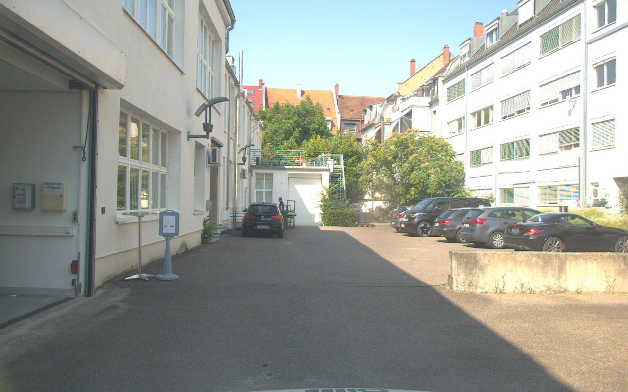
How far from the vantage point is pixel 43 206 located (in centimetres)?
807

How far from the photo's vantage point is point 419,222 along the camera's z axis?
25825 mm

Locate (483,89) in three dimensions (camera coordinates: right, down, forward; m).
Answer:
(13.06, -7.78, 41.85)

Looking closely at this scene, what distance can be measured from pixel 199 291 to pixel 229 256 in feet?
17.9

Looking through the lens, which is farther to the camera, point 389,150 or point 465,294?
point 389,150

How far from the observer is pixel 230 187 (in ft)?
95.0

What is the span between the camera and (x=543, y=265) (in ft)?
29.4

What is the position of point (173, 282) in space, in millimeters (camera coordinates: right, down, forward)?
(-2487, 1464, 9010)

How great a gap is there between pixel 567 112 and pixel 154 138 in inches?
1006

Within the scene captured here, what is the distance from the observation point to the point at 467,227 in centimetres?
1958

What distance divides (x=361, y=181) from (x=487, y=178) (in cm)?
1000

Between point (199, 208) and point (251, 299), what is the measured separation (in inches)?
397

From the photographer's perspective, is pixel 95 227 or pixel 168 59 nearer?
pixel 95 227

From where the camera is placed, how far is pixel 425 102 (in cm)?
5274

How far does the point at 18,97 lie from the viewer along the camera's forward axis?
8193mm

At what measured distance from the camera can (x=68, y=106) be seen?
821 cm

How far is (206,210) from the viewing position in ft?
59.4

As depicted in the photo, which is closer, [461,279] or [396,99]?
[461,279]

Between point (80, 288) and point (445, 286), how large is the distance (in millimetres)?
5938

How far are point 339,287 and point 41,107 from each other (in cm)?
547

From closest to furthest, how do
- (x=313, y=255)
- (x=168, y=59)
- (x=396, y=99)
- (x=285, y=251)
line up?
(x=168, y=59) → (x=313, y=255) → (x=285, y=251) → (x=396, y=99)

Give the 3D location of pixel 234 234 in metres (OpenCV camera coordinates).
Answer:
(-3.77, 1.77, 23.56)

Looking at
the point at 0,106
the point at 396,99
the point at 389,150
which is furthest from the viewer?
the point at 396,99
